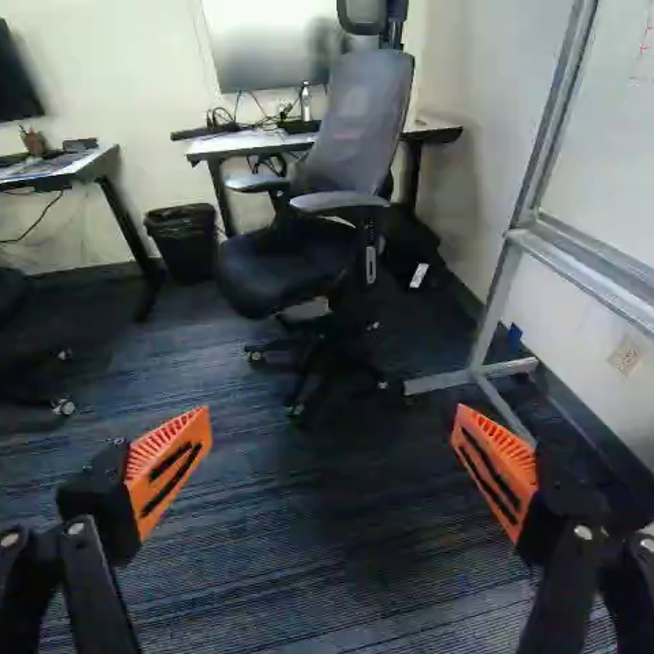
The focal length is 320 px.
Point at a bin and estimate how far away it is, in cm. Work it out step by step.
Position in the image: (183, 241)
Endpoints: (178, 206), (188, 283)
Apparent size = √((188 - 178)² + (283 - 206)²) = 78 px
Real size ≈ 43.9 cm
Distance from the camera = focal length · real size / apparent size = 320 · 43.9 / 78 = 180.1 cm
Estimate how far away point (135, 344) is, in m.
1.59
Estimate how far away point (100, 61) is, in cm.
143.1
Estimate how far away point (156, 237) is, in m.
1.79
